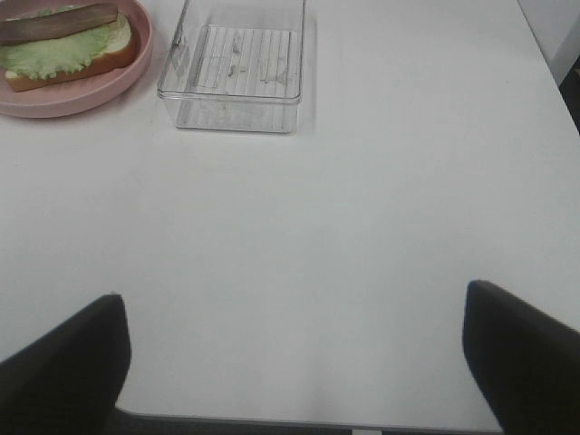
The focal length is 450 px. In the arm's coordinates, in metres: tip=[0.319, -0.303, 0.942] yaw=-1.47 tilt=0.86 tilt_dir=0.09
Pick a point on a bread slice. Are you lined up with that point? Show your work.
Bread slice: pixel (120, 53)
Spot straight below the gripper: (276, 399)
Error right in the picture ≈ -0.169 m
Error up in the picture ≈ 0.340 m
Picture right, in the arm's axes = (cos(yaw), sin(yaw)) = (cos(-1.47), sin(-1.47)) = (0.101, -0.995)
Picture up, in the arm's axes = (-sin(yaw), cos(yaw)) = (0.995, 0.101)
Move = error right * picture right + error up * picture up = -0.169 * (0.101, -0.995) + 0.340 * (0.995, 0.101) = (0.321, 0.202) m
New position = tip + move = (0.319, -0.303) + (0.321, 0.202) = (0.640, -0.101) m
Length of the move = sqrt(0.321^2 + 0.202^2) = 0.379 m
Lined up (within 0.02 m)? 0.379 >= 0.02, so no
